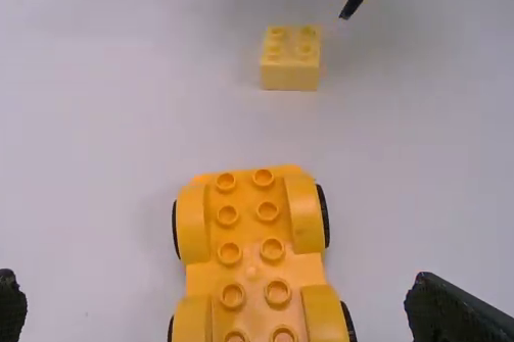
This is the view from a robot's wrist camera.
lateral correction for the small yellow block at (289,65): right
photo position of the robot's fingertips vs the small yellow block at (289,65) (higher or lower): lower
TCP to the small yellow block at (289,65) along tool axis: 14.3 centimeters
